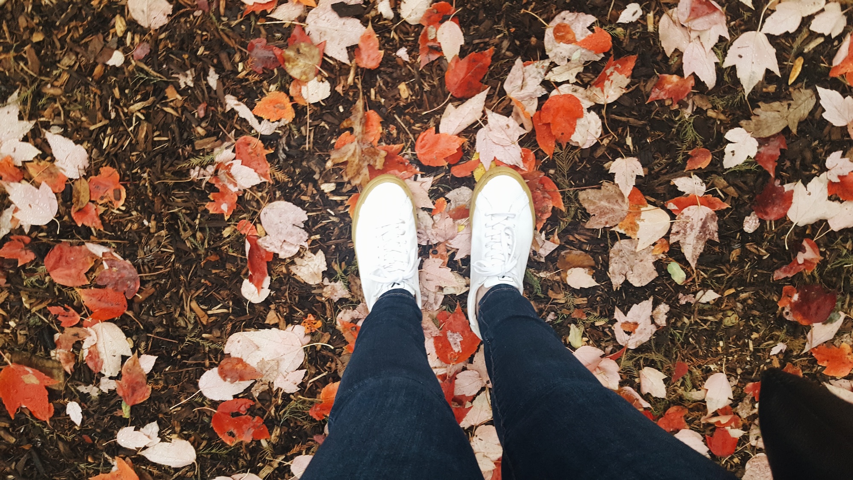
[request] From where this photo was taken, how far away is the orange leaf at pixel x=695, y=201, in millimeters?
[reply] 678 millimeters.
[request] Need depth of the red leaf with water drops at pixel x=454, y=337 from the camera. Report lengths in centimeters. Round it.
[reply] 71 centimeters.
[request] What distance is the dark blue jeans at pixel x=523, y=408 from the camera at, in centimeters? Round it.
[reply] 48 centimeters.
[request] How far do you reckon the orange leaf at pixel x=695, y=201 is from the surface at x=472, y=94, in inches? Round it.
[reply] 14 inches.
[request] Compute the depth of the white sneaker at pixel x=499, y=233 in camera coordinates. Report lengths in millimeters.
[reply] 684 millimeters.
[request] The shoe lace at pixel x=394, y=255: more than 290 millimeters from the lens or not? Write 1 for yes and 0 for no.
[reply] 1
